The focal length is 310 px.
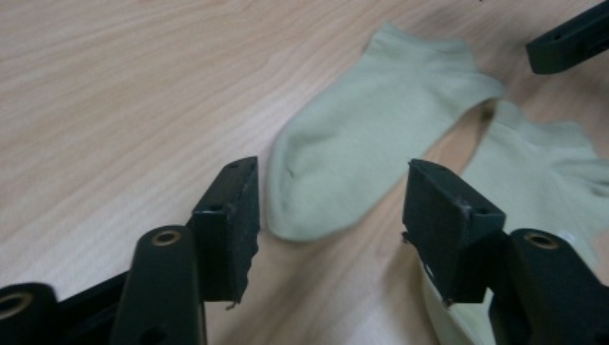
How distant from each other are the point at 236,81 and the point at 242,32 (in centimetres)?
4.7

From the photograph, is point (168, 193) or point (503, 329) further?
point (168, 193)

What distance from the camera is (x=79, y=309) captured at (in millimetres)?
63

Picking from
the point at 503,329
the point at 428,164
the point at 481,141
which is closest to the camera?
the point at 503,329

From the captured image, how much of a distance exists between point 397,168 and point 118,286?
0.479 feet

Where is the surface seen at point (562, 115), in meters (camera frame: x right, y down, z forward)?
(0.182, -0.040, 0.218)

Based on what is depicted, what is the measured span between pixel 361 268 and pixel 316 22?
0.180 metres

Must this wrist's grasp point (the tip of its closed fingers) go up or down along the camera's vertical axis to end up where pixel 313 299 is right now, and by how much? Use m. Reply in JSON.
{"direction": "down", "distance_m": 0.048}

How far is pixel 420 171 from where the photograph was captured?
0.093 meters

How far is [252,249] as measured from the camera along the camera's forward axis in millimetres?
93

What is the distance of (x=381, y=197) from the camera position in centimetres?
16.7

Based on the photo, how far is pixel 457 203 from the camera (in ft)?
0.246

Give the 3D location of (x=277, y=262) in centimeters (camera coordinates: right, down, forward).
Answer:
(-1.2, 4.1, 14.3)

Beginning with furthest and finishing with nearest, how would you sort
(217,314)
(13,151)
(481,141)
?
1. (481,141)
2. (13,151)
3. (217,314)

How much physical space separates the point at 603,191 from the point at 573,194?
17mm

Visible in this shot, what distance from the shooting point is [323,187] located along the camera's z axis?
16.5 centimetres

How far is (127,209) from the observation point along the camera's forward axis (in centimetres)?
14.5

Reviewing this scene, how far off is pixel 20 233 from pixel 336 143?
155 millimetres

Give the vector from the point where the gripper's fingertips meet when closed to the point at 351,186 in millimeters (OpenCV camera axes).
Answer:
(15, 0, 54)

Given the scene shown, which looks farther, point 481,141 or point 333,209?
point 481,141

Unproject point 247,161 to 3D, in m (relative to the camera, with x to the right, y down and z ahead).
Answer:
(-0.019, -0.004, 0.103)

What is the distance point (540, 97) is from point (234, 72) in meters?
0.218

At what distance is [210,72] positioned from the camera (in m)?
0.193

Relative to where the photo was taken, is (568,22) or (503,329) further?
(568,22)

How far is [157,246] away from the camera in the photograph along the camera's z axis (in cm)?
6.7

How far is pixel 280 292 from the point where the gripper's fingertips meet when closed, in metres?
0.054

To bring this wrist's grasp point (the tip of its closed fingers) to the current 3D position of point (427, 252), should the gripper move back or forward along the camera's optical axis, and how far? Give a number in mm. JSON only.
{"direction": "back", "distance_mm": 25}
